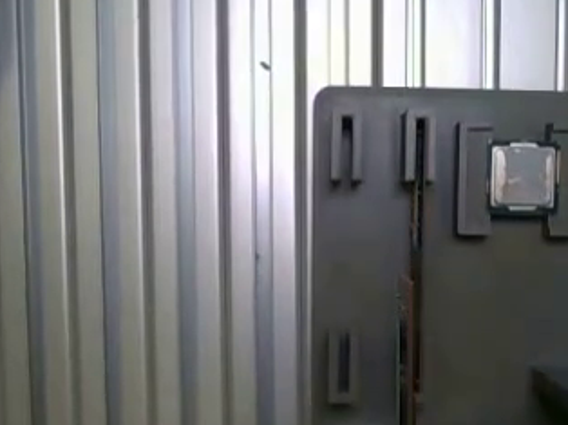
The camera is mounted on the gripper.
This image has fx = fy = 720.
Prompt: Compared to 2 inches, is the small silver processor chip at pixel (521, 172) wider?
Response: nope

